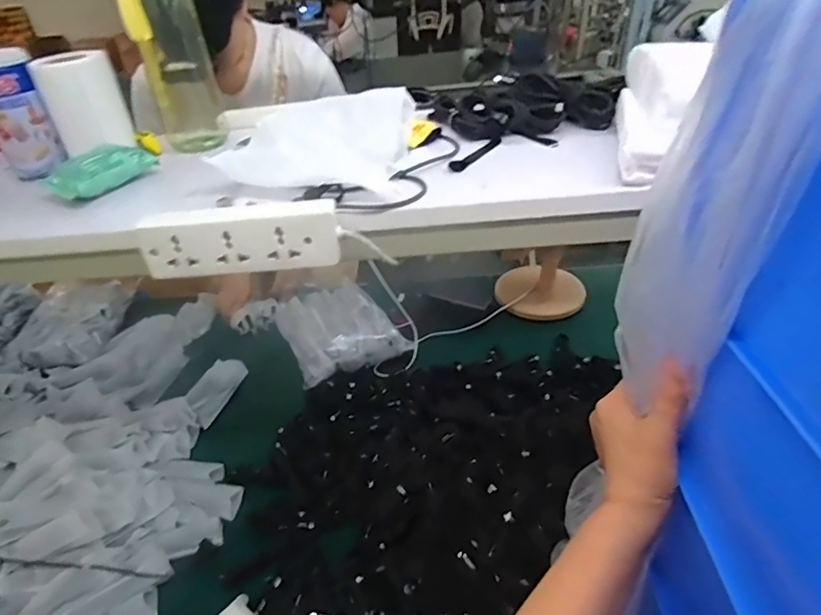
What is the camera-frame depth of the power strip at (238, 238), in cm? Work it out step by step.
Edge pixels: (137, 246), (336, 231)
Physical size across the view ≈ 17.3 cm
Size in the image = √((336 − 137)² + (246 − 231)²) = 200 px
Focal length ≈ 500 px
Distance from the camera = focal length × physical size ÷ size in the image = 500 × 17.3 ÷ 200 = 43.2 cm
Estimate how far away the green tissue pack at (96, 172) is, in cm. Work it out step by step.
Edge pixels: (52, 191), (147, 151)
Physical size across the view ≈ 10.8 cm
Size in the image = √((147 − 52)² + (191 − 151)²) = 103 px
Distance from the camera = focal length × physical size ÷ size in the image = 500 × 10.8 ÷ 103 = 52.4 cm
